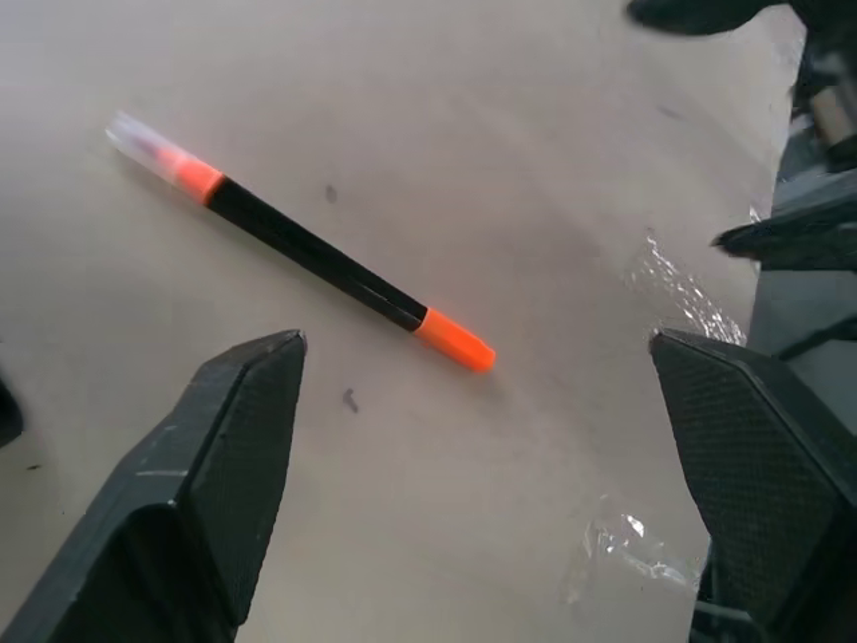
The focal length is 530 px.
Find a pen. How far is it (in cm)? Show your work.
Location: (303, 245)
Opposite edges: (111, 125), (491, 368)
Apparent span = sqrt((491 - 111)**2 + (368 - 125)**2) = 451 px
Physical span ~ 14.0 cm
Distance from the camera = focal length * physical span / apparent span = 530 * 14.0 / 451 = 16.5 cm
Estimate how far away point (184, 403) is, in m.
0.068
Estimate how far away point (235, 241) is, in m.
0.157
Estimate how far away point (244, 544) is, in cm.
6.9
